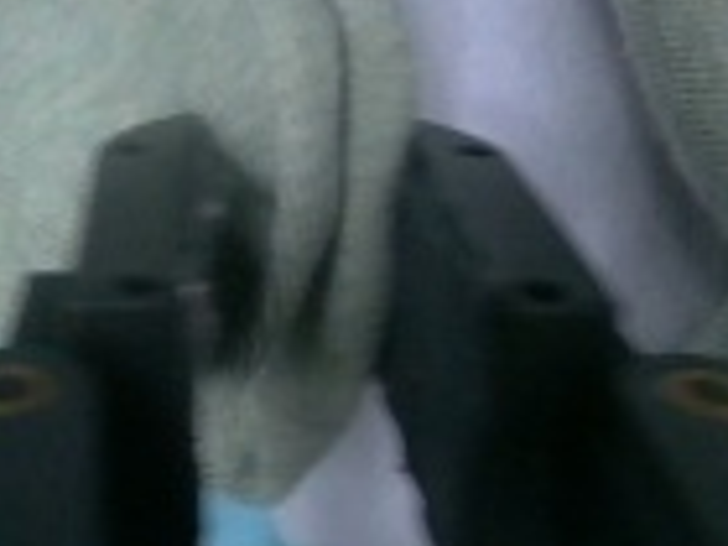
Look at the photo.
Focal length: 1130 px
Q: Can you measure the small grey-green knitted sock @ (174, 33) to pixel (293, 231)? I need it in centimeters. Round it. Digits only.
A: 2
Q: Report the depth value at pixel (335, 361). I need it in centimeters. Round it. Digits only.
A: 10
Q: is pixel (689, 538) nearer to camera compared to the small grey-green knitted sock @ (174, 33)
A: Yes.
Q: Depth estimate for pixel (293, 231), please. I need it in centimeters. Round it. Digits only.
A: 10
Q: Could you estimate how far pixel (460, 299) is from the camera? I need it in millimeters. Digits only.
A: 82
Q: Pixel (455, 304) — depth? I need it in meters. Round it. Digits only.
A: 0.08
